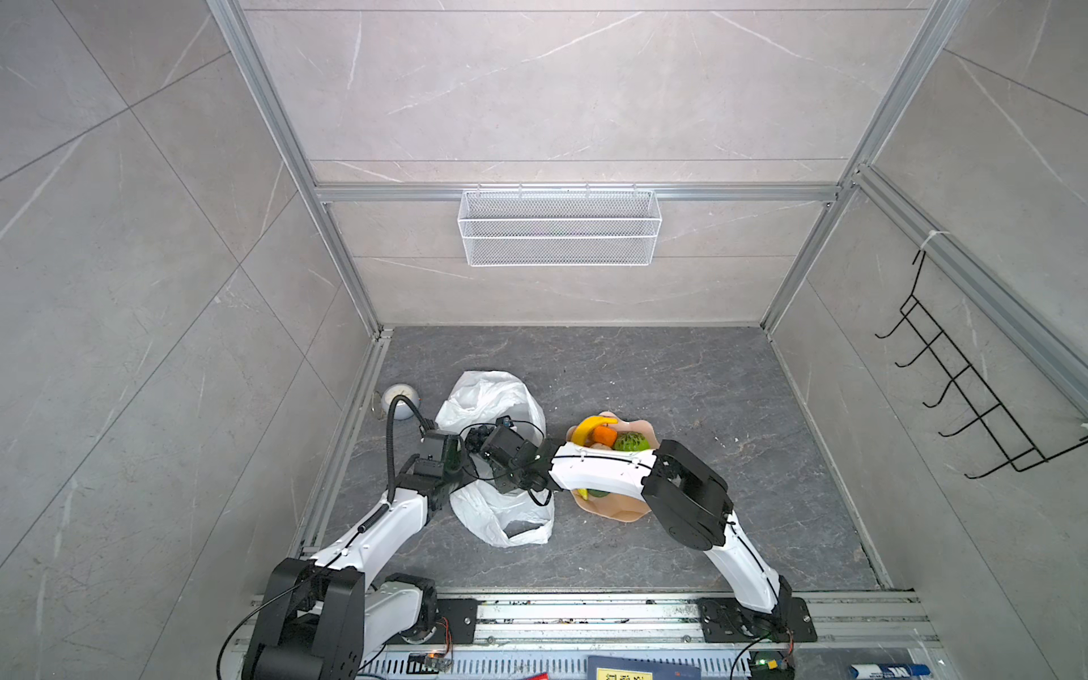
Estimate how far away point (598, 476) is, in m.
0.606
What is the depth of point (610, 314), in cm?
123.3
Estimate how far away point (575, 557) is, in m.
0.825
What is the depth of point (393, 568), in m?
0.815
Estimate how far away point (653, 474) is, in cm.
55.1
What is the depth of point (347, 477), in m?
0.934
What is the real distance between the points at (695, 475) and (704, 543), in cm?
8.6
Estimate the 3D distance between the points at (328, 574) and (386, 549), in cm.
7.9
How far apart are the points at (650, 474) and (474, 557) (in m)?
0.468
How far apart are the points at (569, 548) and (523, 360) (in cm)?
51.0
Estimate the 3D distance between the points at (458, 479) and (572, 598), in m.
0.310
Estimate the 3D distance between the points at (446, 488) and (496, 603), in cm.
28.1
